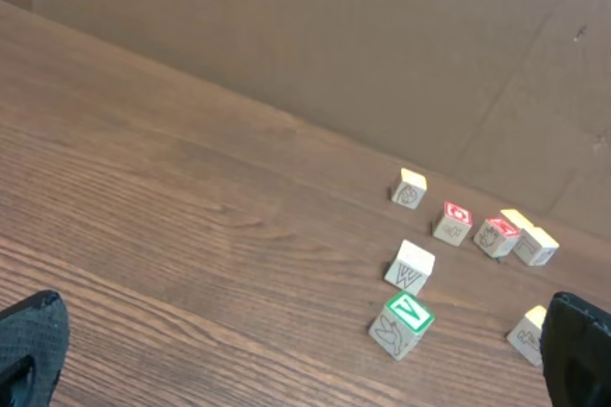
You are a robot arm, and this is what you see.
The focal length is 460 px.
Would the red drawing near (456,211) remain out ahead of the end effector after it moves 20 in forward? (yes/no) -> No.
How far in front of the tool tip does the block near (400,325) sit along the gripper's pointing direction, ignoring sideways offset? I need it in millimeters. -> The block near (400,325): 160 mm.
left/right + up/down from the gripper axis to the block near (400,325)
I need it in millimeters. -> To line the gripper up with the block near (400,325) in its own frame, it should move 71 mm to the right and 172 mm down.
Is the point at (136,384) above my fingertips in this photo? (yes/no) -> No.
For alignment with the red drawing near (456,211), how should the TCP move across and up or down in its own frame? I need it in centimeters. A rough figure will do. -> Shift 17 cm to the right and 19 cm down.
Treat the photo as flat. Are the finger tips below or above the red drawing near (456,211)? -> In the photo, the finger tips are below the red drawing near (456,211).
